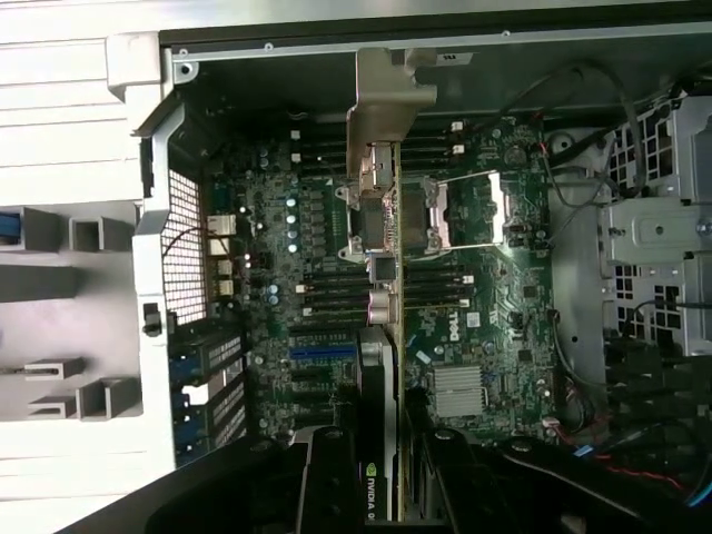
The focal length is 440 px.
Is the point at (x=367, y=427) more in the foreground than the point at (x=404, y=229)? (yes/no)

Yes.

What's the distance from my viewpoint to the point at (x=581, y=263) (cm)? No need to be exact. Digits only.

42

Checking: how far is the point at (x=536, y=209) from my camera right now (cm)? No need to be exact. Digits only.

40

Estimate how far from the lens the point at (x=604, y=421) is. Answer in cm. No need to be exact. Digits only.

40

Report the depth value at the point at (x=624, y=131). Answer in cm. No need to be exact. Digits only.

39

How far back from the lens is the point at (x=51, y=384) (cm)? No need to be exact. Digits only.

42

